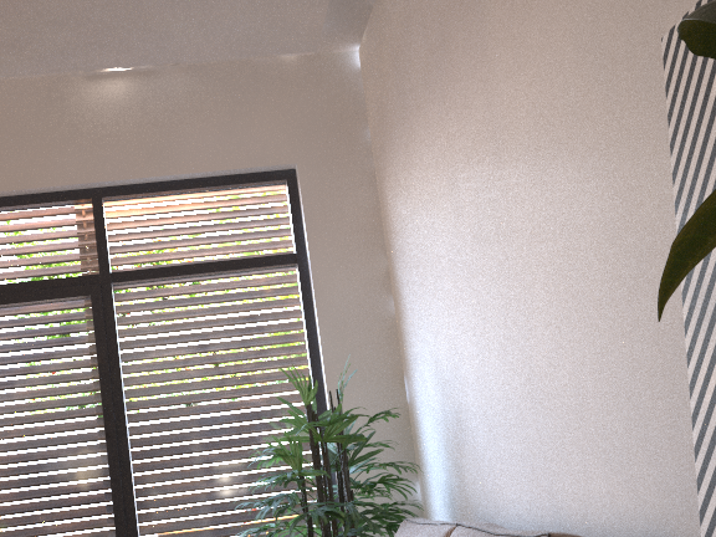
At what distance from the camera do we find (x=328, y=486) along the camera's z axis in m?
5.25

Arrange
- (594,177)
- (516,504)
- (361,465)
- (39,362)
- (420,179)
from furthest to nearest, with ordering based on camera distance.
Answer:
1. (39,362)
2. (361,465)
3. (420,179)
4. (516,504)
5. (594,177)

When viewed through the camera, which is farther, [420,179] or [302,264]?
[302,264]

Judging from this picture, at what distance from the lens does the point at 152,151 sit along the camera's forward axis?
6.18 metres

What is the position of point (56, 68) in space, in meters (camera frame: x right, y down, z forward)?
(-1.58, -1.04, 5.79)

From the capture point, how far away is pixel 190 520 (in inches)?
235

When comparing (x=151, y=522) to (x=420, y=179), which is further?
(x=151, y=522)

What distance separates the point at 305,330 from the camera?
624 centimetres

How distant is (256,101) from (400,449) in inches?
83.9

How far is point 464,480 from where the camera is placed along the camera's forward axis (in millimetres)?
4951

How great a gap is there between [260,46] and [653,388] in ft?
11.9

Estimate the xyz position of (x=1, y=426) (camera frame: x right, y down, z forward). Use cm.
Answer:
(-195, 87, 594)

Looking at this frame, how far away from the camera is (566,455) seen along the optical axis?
3533mm

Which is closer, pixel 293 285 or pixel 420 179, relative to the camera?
pixel 420 179

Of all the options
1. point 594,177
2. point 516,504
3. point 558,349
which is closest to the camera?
point 594,177

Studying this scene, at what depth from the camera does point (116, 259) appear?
6206mm

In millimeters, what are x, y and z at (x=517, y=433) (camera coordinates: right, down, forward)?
(589, 608, 4045)

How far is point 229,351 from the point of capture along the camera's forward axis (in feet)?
20.3

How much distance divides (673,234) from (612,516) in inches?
38.4

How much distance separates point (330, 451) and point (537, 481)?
1.80 metres

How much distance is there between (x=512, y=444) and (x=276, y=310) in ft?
7.96

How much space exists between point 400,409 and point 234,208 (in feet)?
4.93

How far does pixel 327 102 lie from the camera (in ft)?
20.9
